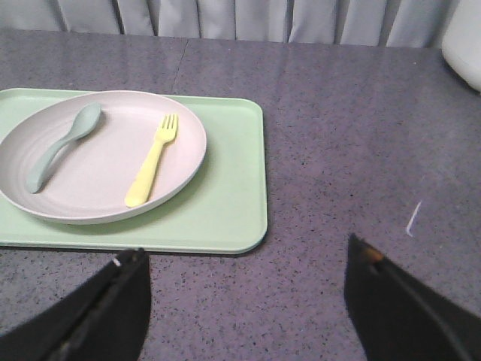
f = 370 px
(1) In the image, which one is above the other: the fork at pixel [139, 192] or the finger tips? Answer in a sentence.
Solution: In the image, the fork at pixel [139, 192] is above the finger tips.
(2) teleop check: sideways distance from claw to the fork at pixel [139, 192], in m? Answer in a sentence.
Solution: The sideways correction needed to align the end effector with the fork at pixel [139, 192] is 0.110 m to the left.
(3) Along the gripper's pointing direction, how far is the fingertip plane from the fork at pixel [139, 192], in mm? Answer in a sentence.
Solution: The remaining forward travel before the fingers are even with the fork at pixel [139, 192] is 262 mm.
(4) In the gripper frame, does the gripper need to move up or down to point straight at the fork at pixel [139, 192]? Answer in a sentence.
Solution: To aim directly at the fork at pixel [139, 192], the end effector must shift, in its own frame, down.
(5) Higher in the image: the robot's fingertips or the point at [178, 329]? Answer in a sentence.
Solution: In the image, the robot's fingertips appear higher than the point at [178, 329].
